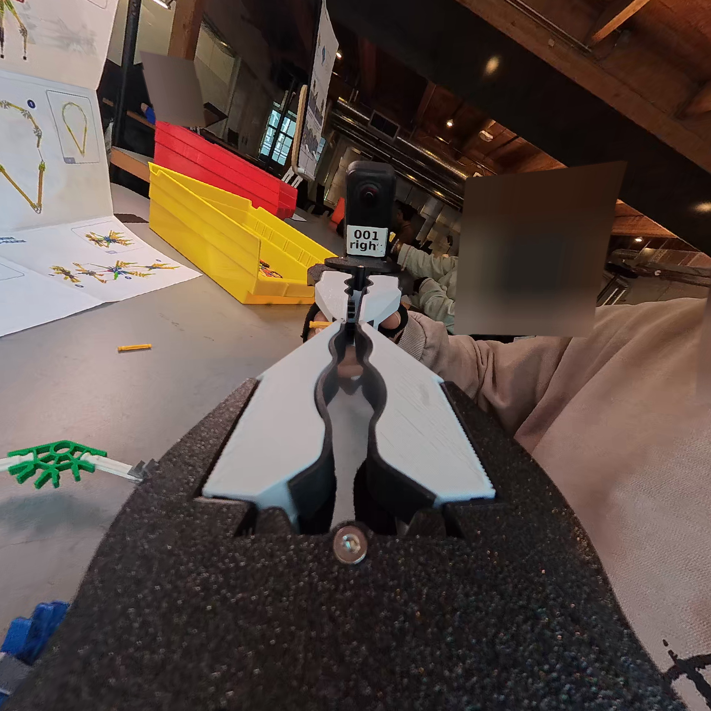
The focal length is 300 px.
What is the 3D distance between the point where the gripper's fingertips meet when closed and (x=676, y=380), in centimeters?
27.7

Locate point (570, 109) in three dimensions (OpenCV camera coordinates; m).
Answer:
(2.261, -2.593, 3.143)

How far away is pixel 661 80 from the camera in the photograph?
2929mm

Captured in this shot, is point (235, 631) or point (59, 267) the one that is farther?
point (59, 267)

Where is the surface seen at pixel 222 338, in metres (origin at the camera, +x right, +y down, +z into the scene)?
(-0.155, -0.020, 0.348)

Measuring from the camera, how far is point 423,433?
7.9 centimetres

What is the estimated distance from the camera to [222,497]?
0.208 ft

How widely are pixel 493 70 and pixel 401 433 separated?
4.469m

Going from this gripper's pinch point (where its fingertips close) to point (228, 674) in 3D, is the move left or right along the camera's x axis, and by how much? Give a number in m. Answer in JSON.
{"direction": "left", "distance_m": 0.017}

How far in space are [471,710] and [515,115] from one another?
4611 millimetres

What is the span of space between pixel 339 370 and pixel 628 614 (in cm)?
25.1

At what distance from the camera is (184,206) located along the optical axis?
0.461m

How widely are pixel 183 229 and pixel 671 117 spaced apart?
483.7cm

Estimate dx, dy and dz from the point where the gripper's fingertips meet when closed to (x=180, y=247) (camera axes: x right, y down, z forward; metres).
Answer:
(-0.288, -0.164, 0.340)

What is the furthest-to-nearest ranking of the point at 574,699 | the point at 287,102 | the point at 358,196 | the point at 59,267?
the point at 287,102
the point at 59,267
the point at 358,196
the point at 574,699

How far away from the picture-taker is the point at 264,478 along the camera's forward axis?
0.220 feet

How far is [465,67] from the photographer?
123.10 inches

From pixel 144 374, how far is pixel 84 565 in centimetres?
14.8

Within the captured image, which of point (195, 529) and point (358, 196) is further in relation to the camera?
point (358, 196)

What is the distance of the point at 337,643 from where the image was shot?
0.041 meters

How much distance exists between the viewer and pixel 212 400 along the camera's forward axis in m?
0.260

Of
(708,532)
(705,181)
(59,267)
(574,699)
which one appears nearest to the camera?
(574,699)

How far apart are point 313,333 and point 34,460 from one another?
190 millimetres

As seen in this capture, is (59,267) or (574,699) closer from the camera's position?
(574,699)

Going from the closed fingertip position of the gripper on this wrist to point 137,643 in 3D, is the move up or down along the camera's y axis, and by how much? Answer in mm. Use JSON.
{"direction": "down", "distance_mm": 54}

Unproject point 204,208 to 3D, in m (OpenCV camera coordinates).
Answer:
(-0.220, -0.215, 0.437)

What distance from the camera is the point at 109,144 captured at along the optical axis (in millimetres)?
2463
